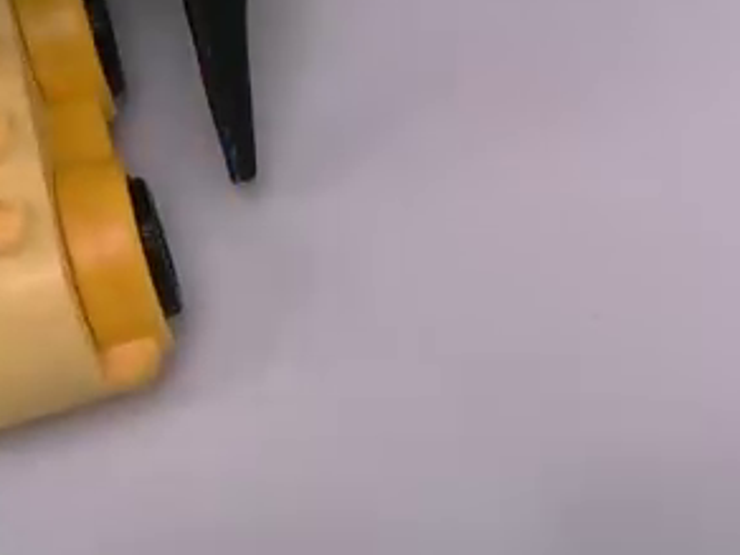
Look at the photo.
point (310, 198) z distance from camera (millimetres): 207
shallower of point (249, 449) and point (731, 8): point (249, 449)
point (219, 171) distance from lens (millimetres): 208
